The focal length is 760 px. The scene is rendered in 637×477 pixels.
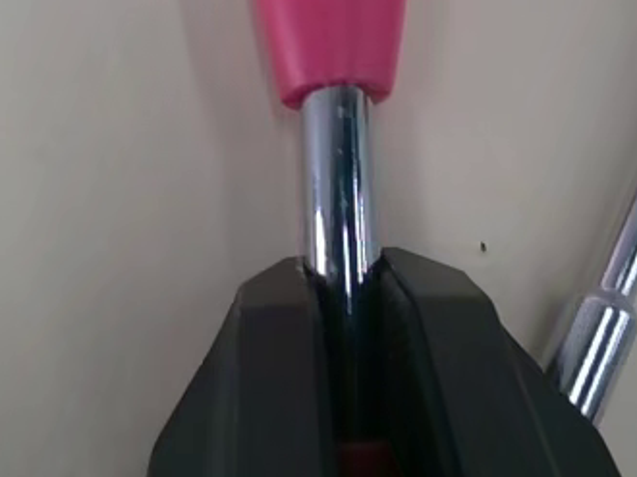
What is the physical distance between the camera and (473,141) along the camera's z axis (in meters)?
0.102

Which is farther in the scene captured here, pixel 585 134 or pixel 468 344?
pixel 585 134

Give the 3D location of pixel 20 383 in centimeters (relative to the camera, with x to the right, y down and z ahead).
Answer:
(-3.8, 1.8, 9.3)

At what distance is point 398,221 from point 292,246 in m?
0.014

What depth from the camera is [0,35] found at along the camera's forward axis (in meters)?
0.103

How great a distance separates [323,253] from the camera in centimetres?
9.3

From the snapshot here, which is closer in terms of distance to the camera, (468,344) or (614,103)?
(468,344)

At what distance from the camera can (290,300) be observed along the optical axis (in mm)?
79

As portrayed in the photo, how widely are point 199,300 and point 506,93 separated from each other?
0.162ft

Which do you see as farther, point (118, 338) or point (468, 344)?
point (118, 338)

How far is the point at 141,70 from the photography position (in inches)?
4.03

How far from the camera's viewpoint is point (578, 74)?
0.343 ft

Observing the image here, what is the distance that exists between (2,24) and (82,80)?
0.015 metres

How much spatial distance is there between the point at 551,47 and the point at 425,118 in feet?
0.067

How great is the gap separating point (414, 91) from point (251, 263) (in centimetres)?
3.2

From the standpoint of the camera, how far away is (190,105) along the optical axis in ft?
0.334

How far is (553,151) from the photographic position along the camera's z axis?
0.334 feet

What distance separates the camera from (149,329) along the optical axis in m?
0.096

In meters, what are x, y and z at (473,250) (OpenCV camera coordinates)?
(0.020, 0.001, 0.100)

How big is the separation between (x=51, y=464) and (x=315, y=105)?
5.5cm

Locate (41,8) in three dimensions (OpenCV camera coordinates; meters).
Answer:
(-0.039, -0.033, 0.104)
